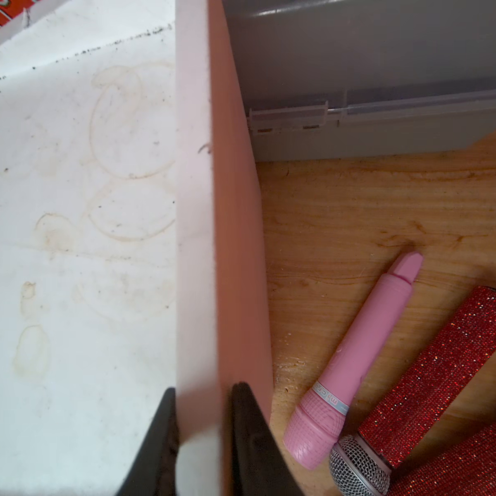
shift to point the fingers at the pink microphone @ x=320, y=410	right by 0.111 m; down by 0.177 m
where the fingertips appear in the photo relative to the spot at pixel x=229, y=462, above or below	above
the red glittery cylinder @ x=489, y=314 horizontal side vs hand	right
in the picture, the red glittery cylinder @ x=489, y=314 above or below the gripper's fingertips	above
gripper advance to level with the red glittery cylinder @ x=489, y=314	0.143 m
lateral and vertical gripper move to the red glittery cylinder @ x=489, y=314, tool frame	right by 0.260 m; down by 0.084 m
